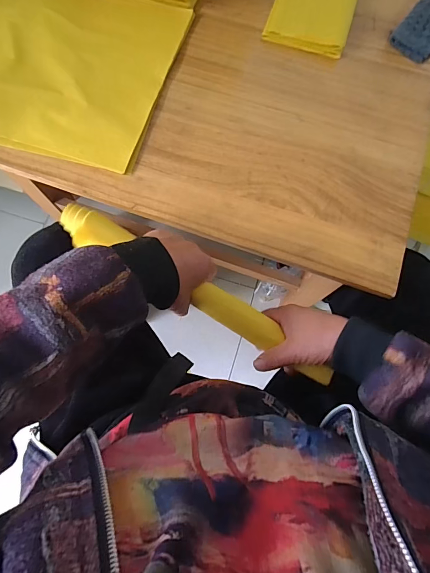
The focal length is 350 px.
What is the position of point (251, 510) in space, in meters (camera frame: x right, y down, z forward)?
(0.024, 0.143, 0.229)

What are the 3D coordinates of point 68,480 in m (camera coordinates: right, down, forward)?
(-0.087, 0.115, 0.214)

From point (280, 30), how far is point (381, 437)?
1.844ft

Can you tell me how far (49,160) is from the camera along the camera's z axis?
466 millimetres

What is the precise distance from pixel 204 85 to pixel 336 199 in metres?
0.258

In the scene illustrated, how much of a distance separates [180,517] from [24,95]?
544mm

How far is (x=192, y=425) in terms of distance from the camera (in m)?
0.284

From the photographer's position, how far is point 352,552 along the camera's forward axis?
194mm

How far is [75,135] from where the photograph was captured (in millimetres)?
467

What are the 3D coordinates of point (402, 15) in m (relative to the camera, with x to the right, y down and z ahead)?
(0.301, -0.435, 0.530)

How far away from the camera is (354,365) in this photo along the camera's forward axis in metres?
0.337

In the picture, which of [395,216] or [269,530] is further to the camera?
[395,216]

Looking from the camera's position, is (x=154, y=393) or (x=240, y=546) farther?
(x=154, y=393)

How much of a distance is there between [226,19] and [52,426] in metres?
0.630

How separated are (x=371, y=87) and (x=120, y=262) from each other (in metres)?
0.468

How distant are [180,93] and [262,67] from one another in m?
0.133

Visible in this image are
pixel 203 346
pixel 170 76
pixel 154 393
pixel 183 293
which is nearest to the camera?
pixel 183 293

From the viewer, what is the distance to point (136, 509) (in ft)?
0.675

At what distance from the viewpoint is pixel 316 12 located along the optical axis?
1.645 ft

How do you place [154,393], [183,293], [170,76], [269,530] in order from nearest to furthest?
1. [269,530]
2. [183,293]
3. [154,393]
4. [170,76]

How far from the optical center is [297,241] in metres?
0.440

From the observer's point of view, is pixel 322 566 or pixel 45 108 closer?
pixel 322 566

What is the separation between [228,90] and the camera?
50.0 cm
